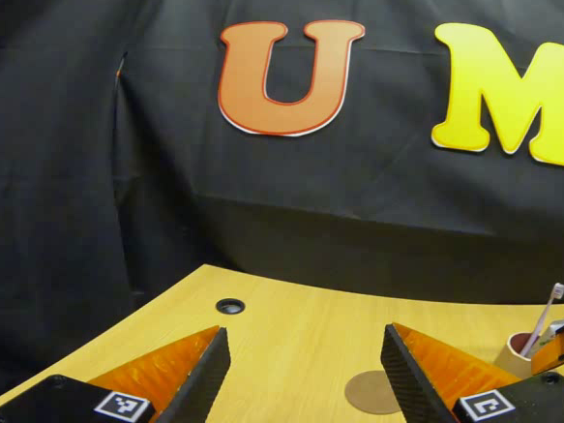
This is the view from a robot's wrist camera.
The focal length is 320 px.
point (298, 155) camera range (mm)	612
distance between the coaster at pixel (374, 393) and the cup at pixel (513, 357) (mm)	197
straight-line distance point (298, 155) to point (143, 146) (mm)	379
point (302, 36) distance from point (400, 416) (mm)	788
